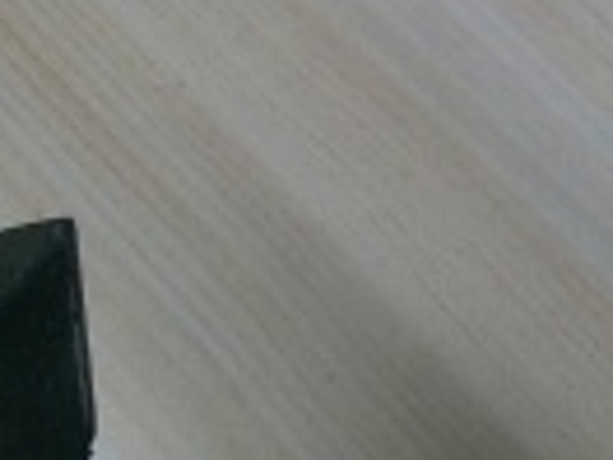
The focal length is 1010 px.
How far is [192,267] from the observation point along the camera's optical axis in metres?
0.163

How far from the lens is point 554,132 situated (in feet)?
0.530

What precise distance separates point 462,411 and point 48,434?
78 mm

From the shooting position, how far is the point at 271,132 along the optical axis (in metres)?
0.167

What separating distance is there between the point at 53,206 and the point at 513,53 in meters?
0.079

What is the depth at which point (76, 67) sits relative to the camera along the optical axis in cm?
17.4

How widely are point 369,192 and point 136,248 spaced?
3.8cm

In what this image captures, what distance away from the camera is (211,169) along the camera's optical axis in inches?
6.58

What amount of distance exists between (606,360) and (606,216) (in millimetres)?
23

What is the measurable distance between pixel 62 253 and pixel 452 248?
0.080 metres

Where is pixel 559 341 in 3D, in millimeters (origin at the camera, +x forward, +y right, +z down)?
(153, 39, 17)

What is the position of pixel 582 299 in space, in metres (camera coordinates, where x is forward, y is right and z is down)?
(0.154, 0.043, 0.011)

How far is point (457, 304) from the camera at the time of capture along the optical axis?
157mm

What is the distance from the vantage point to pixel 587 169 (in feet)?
0.523

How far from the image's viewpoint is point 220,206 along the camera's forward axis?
0.165 metres

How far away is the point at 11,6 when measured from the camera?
17.9 cm

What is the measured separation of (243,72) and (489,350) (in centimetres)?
6.2

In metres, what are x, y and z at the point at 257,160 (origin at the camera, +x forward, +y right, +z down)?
(0.167, -0.007, -0.011)
